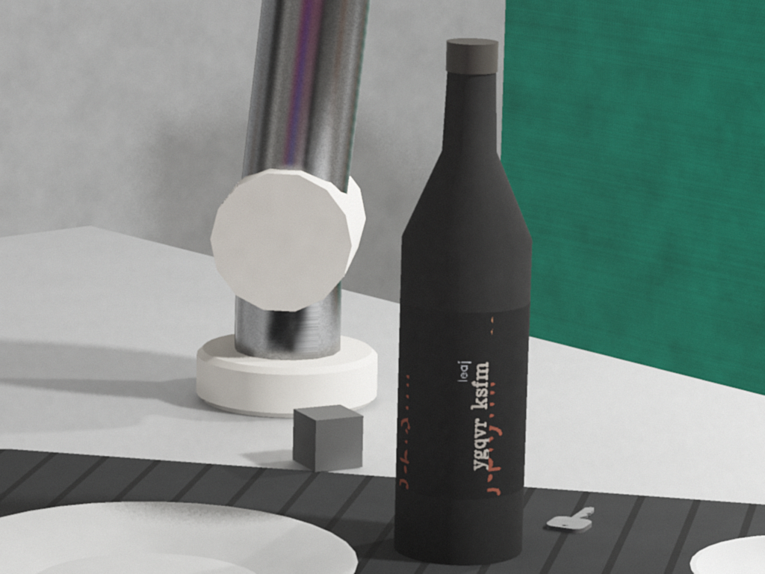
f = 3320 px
Of the two, the cube @ (328, 437) and the spot at pixel (759, 136), the one nearest the camera is the cube @ (328, 437).
From where the picture was taken, the key @ (571, 522) is about 2.01 m away.
The distance from the camera to the bottle @ (464, 338) is 1.90 m.
The camera's distance to the spot at pixel (170, 513) comes out to 1.96 m.
The estimated depth of the spot at pixel (127, 341) from the camera is 2.49 m.
Out of the spot at pixel (345, 311) and the spot at pixel (270, 69), closest to the camera is the spot at pixel (270, 69).
The nearer to the camera, of the spot at pixel (399, 400) and the spot at pixel (179, 285), is the spot at pixel (399, 400).
